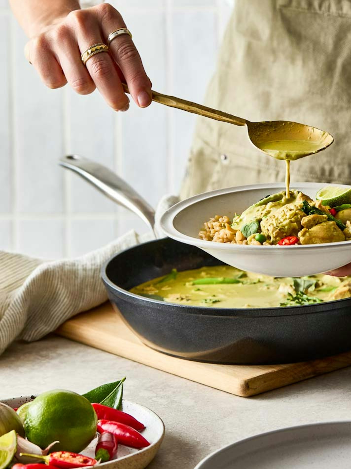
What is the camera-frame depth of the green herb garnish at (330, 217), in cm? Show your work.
Edges: (302, 207), (345, 226)
Physical size parallel to the image plane: about 4.4 cm
Apparent size = sqrt((345 - 302)^2 + (226 - 207)^2) = 47 px
Focal length: about 1750 px
Distance = focal length * physical size / apparent size = 1750 * 4.4 / 47 = 163.8 cm
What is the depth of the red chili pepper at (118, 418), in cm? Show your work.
Edges: (94, 410), (144, 426)
Physical size parallel to the image plane: about 4.4 cm
Apparent size = sqrt((144 - 94)^2 + (426 - 410)^2) = 52 px
Distance = focal length * physical size / apparent size = 1750 * 4.4 / 52 = 148.1 cm
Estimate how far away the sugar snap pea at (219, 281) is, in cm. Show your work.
Edges: (192, 281), (240, 280)
Physical size parallel to the image plane: about 4.9 cm
Apparent size = sqrt((240 - 192)^2 + (281 - 280)^2) = 48 px
Distance = focal length * physical size / apparent size = 1750 * 4.9 / 48 = 178.6 cm
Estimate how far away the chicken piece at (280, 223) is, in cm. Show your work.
Edges: (261, 232), (305, 213)
Physical size parallel to the image plane: about 4.3 cm
Apparent size = sqrt((305 - 261)^2 + (232 - 213)^2) = 48 px
Distance = focal length * physical size / apparent size = 1750 * 4.3 / 48 = 156.8 cm
